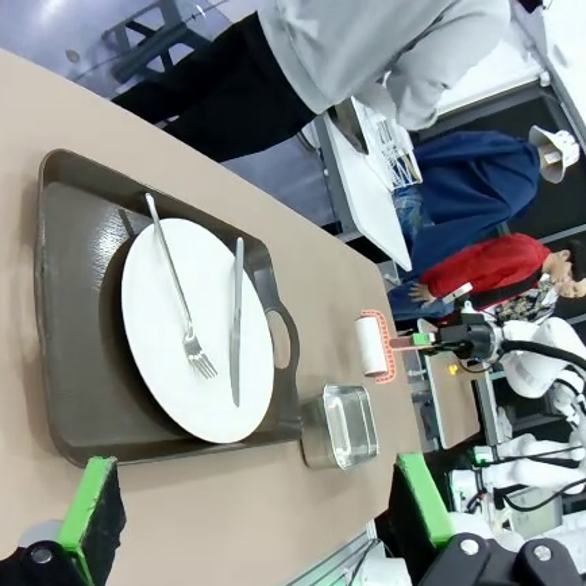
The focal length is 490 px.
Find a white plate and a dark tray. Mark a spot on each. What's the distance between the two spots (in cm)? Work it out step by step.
White plate: at (195, 401), depth: about 50.1 cm
Dark tray: at (103, 411), depth: about 41.0 cm
Offset in the image plane: about 7.1 cm
Depth offset = 50.1 - 41.0 = 9.1 cm
Distance = sqrt(offset in the image plane^2 + depth offset^2) = sqrt(7.1^2 + 9.1^2) = 11.5 cm
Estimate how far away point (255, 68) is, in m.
0.992
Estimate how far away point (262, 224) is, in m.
0.777
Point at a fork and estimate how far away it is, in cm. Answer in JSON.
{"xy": [204, 367], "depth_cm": 52.6}
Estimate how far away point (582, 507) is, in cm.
389.0
